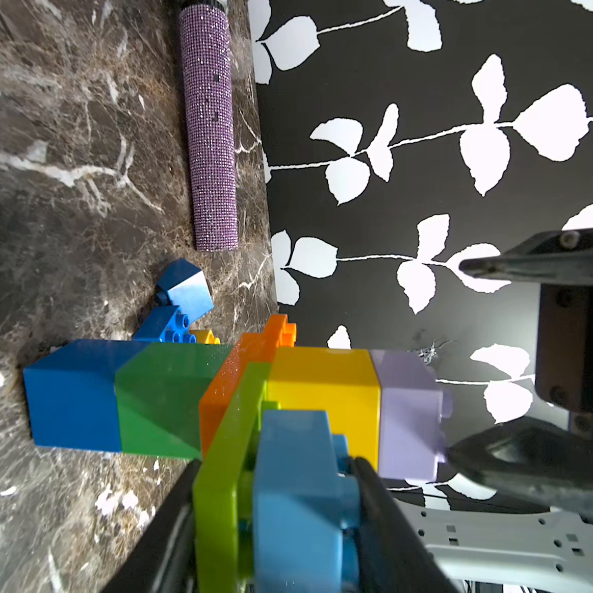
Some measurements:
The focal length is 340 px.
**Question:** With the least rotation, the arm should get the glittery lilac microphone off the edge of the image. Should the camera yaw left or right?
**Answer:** right

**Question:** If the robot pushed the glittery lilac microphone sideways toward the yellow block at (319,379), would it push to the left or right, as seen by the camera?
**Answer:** right

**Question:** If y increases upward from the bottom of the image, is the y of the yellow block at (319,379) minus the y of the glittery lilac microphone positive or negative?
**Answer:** negative

